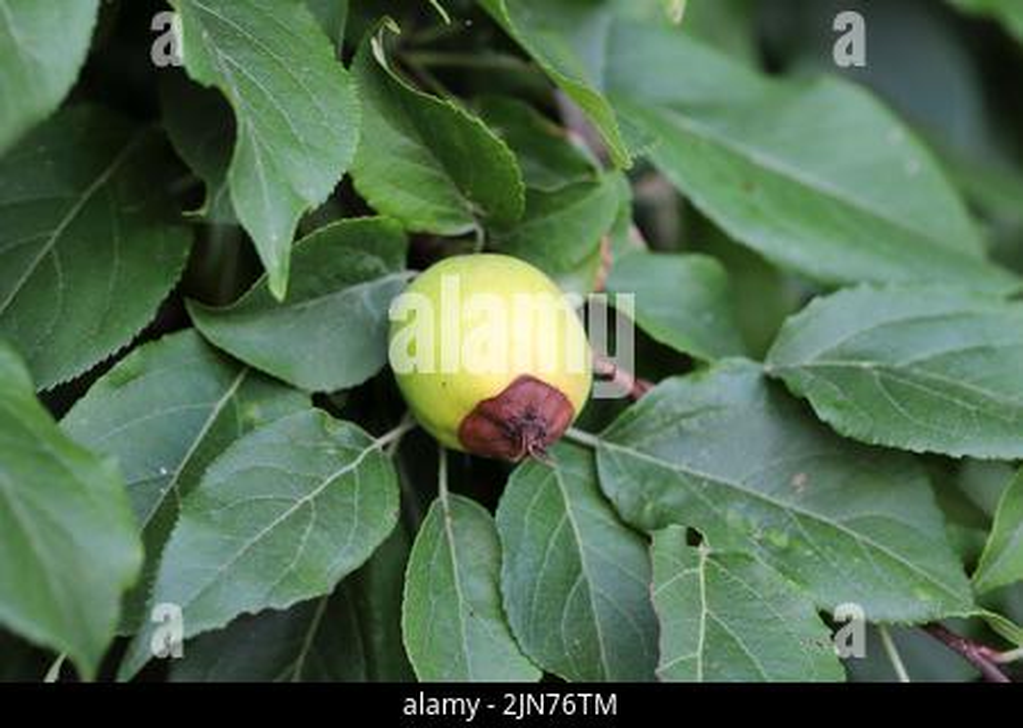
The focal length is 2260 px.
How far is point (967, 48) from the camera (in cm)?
70.0
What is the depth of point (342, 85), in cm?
40.6
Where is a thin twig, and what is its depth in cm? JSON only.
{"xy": [969, 651], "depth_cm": 43.8}
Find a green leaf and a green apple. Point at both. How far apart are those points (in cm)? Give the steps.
Green leaf: pixel (785, 492), depth ~ 44.2 cm
Green apple: pixel (489, 356), depth ~ 40.7 cm
Gap in the image plane ~ 6.3 cm
Depth gap = 44.2 - 40.7 = 3.5 cm
Distance = sqrt(gap in the image plane**2 + depth gap**2) = sqrt(6.3**2 + 3.5**2) = 7.2 cm
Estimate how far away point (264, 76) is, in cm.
40.2
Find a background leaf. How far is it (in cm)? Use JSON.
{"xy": [794, 164], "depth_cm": 54.5}
